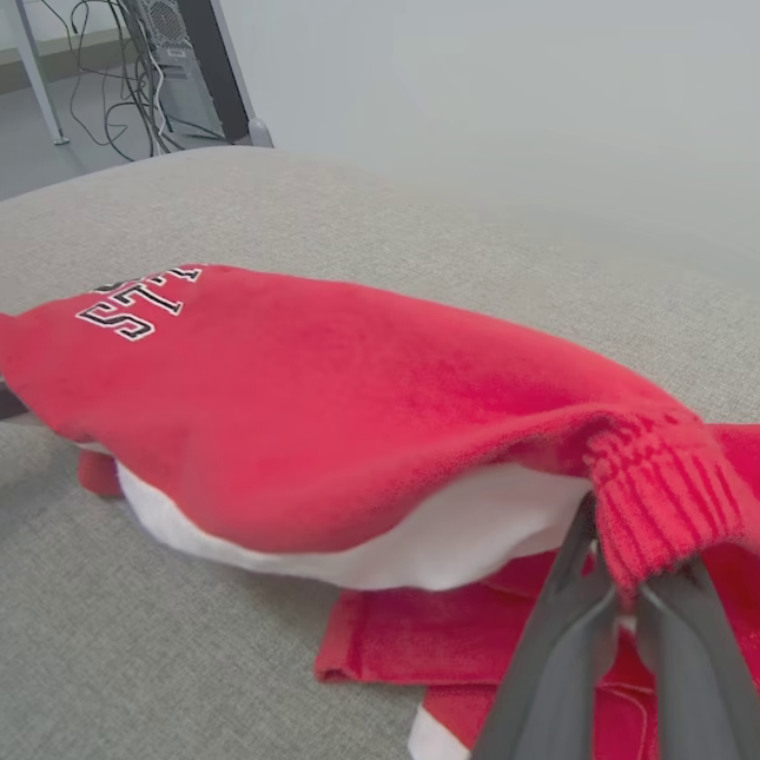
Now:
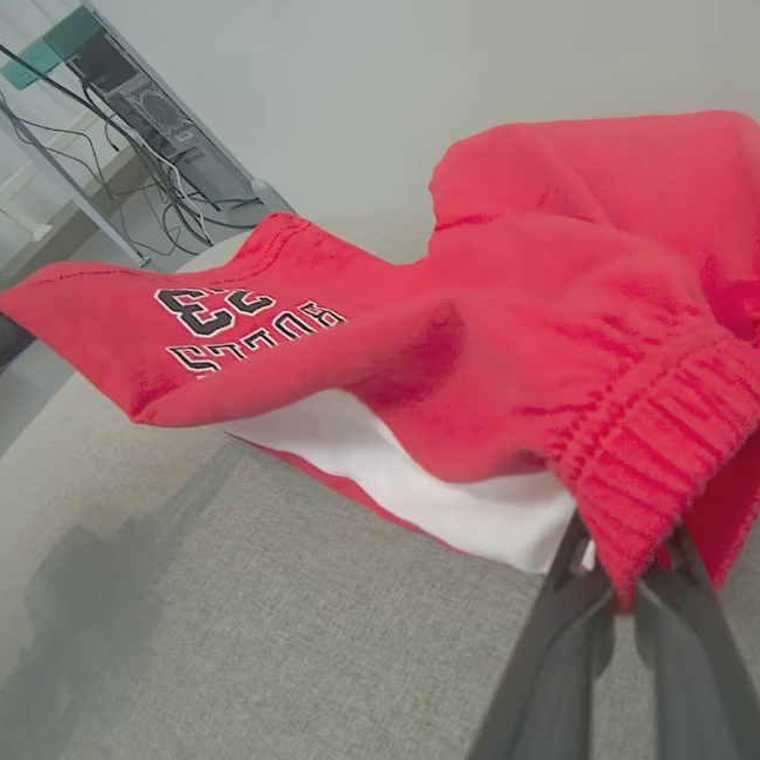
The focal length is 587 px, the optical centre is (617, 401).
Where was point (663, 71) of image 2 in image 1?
[664, 188]
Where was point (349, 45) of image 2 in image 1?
[418, 55]
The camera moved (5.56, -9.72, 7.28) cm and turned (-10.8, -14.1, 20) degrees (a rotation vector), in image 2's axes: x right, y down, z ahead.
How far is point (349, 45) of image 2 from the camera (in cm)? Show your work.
Same point in image 1: (418, 55)
Lens distortion: too large to triangulate
Depth by eye ≈ 62.3 cm
